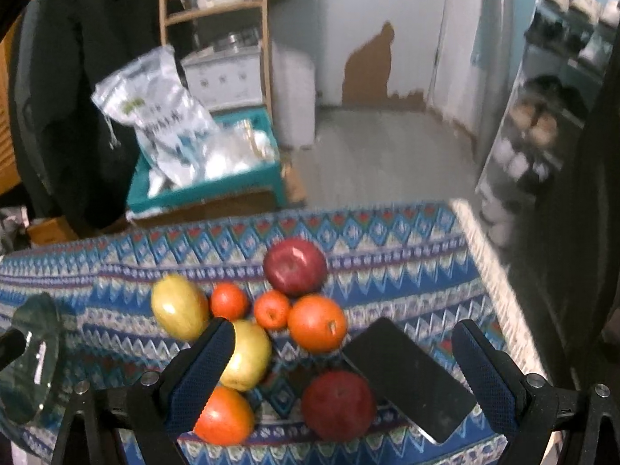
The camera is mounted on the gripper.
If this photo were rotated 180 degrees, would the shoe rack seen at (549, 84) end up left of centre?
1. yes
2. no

1.

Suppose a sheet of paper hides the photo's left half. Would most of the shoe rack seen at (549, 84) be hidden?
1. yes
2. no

2.

